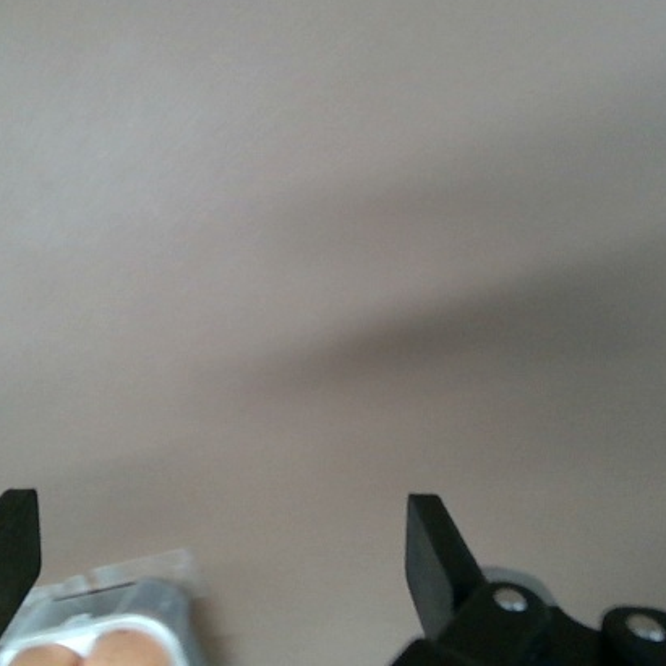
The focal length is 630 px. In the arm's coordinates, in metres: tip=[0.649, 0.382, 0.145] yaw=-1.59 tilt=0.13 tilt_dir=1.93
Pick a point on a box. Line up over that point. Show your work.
Box: pixel (96, 627)
Spot straight below the gripper: (280, 353)
Offset right in the image ≈ -0.092 m
Offset up in the image ≈ -0.139 m
Image right, in the arm's axes = (cos(yaw), sin(yaw)) = (cos(-1.59), sin(-1.59)) = (-0.019, -1.000)
Image up, in the arm's axes = (-sin(yaw), cos(yaw)) = (1.000, -0.019)
Move = offset right × image right + offset up × image up = -0.092 × (-0.019, -1.000) + (-0.139) × (1.000, -0.019) = (-0.137, 0.095) m
Target = tip + move = (0.649, 0.382) + (-0.137, 0.095) = (0.512, 0.477) m
Distance to move = √((-0.137)² + 0.095²) = 0.167 m
Lined up to begin with (within 0.02 m)? 0.167 ≥ 0.02, so no
